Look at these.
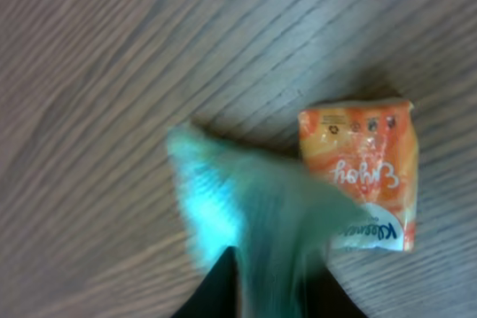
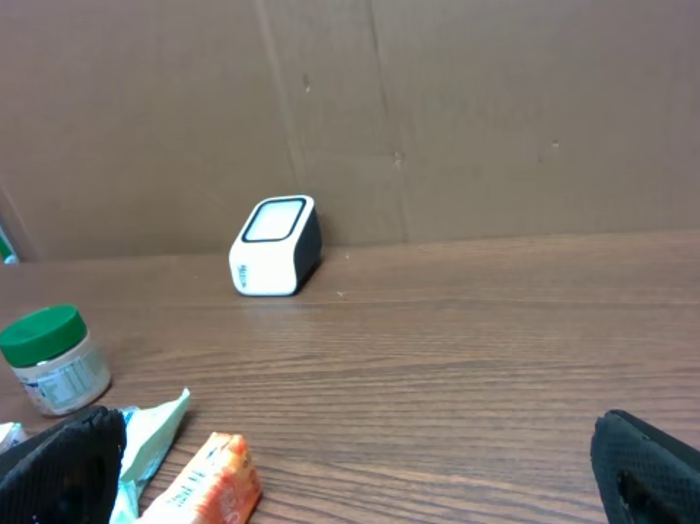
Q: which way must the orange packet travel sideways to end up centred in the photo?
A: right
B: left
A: A
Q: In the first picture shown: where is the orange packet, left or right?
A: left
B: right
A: B
